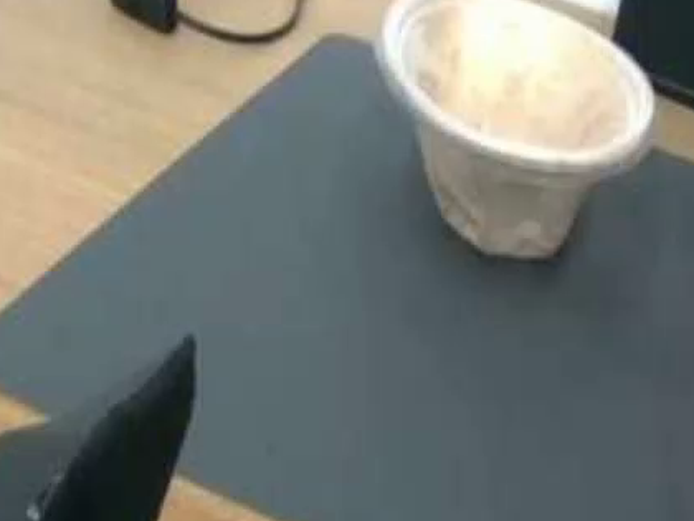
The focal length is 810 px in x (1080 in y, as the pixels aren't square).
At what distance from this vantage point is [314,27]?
0.655 m

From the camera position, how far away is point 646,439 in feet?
1.090

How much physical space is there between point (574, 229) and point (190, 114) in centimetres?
23.4

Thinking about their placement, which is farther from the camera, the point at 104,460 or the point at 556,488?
the point at 556,488

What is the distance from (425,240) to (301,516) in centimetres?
17.9

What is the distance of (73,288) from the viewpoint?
1.186 ft

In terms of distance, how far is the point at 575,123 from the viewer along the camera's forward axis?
0.473 metres

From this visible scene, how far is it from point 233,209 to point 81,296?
0.313 ft

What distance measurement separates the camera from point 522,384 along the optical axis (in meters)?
0.352

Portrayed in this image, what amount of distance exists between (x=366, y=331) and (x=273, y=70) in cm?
24.9

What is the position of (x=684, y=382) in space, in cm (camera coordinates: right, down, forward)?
(16.2, 4.3, 36.7)

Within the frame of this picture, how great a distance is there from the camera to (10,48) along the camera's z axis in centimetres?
54.2

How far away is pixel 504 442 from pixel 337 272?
11.5cm

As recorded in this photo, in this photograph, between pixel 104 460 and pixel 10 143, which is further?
pixel 10 143

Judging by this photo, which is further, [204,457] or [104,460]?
[204,457]

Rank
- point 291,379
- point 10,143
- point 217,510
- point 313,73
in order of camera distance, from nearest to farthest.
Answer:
1. point 217,510
2. point 291,379
3. point 10,143
4. point 313,73

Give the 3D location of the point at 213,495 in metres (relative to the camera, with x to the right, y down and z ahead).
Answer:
(-0.046, 0.062, 0.285)

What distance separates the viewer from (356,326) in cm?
36.8

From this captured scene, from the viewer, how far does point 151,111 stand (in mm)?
503

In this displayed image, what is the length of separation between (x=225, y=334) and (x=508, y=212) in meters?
0.143

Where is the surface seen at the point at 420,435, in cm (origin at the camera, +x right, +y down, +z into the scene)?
(3.0, 5.3, 31.8)

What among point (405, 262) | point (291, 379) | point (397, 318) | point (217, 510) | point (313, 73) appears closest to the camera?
point (217, 510)

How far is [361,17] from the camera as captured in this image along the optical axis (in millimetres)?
695
